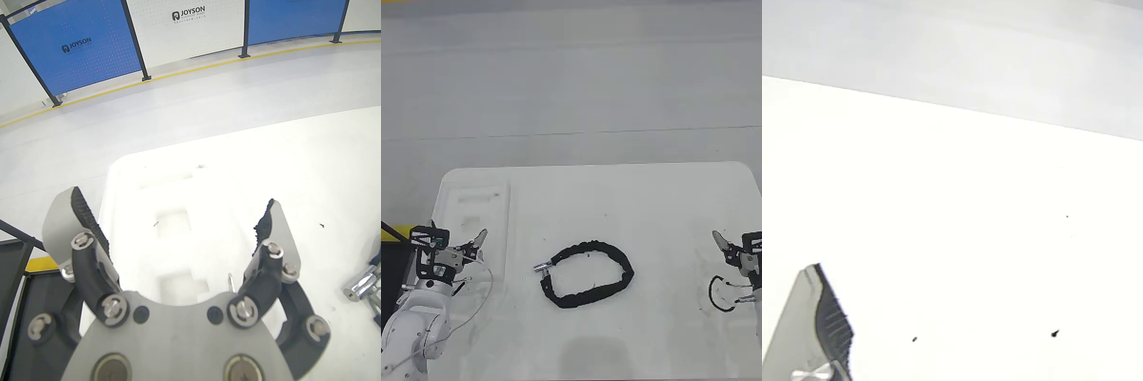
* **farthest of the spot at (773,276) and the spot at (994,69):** the spot at (994,69)
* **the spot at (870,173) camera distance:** 37.1 centimetres
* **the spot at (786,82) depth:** 45.9 centimetres
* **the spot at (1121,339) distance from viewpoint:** 25.0 centimetres
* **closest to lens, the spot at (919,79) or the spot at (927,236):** the spot at (927,236)
